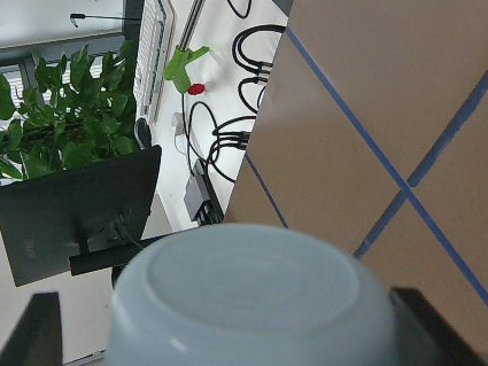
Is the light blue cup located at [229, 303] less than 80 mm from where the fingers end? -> Yep.
